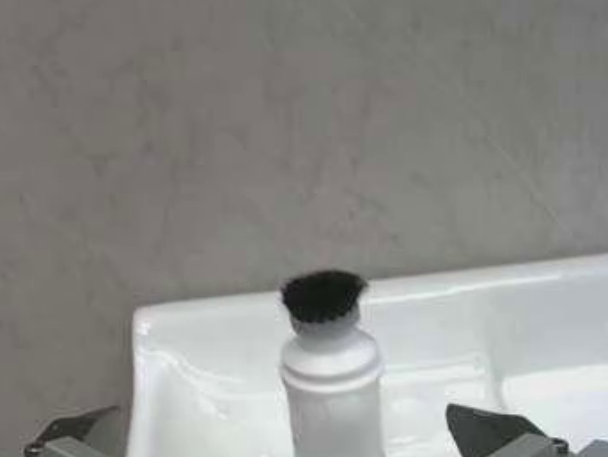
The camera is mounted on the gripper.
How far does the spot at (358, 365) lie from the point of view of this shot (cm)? 25.7 centimetres
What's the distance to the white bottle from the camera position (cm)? 25.4 centimetres
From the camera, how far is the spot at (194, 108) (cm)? 39.9 centimetres
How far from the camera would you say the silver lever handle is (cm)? not in view
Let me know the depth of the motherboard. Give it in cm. not found
